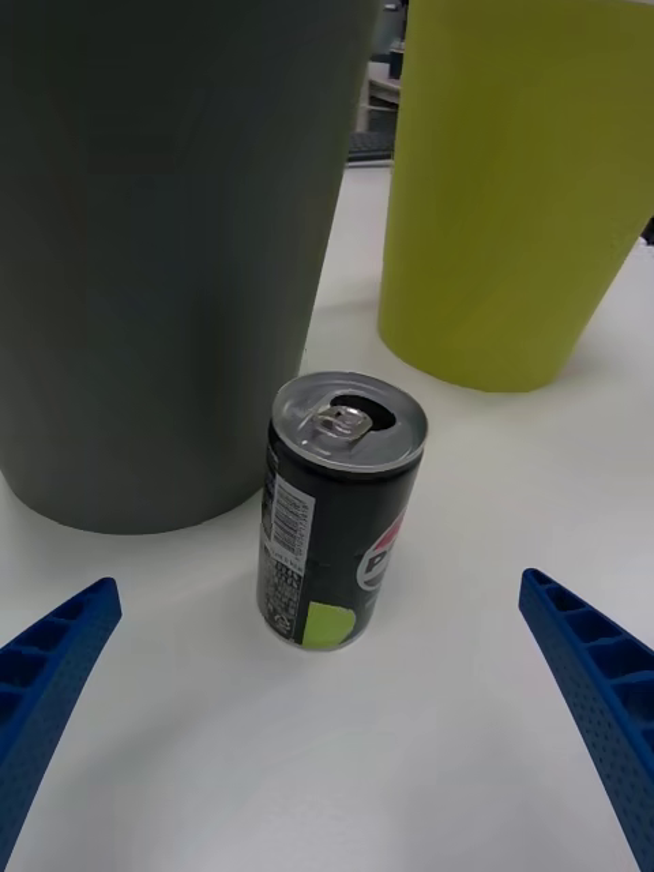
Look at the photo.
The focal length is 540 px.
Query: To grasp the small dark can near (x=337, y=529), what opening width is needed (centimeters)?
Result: My estimate is 4.8 cm.
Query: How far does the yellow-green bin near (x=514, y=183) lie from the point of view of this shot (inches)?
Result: Close to 11.7 in.
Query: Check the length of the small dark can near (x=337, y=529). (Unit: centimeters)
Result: I'd say 11.4 cm.
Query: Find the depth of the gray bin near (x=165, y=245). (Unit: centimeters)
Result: About 16.2 cm.
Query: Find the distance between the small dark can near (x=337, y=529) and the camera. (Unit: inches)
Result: It's about 6.8 in away.
